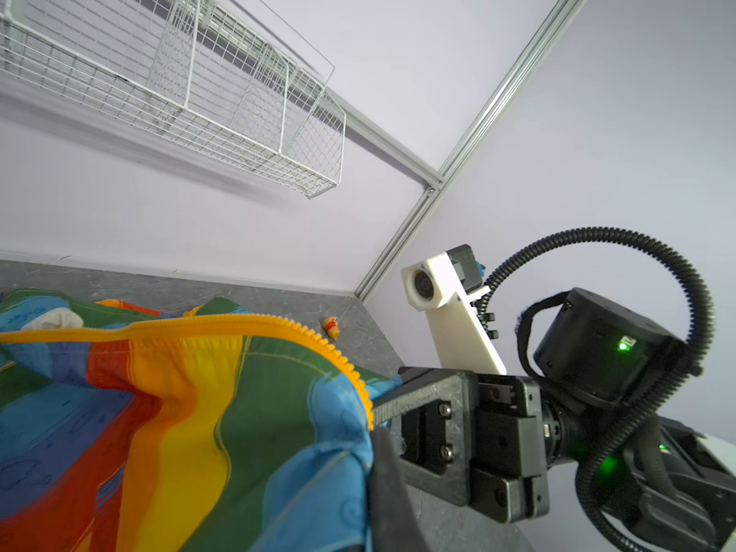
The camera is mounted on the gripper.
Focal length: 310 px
- Depth comparison between the point at (x=284, y=280) and the point at (x=631, y=518): which is farther?
- The point at (x=284, y=280).
- What is the distance between the camera and the point at (x=430, y=88)? [centimeters] No need to be exact.
- 65 centimetres.
- How far is the point at (x=268, y=311) away from the point at (x=430, y=88)? [centimeters] No need to be exact.
- 55 centimetres.
- The point at (x=268, y=311) vs the point at (x=453, y=280): is the first one nearer the camera?
- No.
- Estimate depth: the point at (x=534, y=32). [centimeters] No need to be exact.
- 72 centimetres.
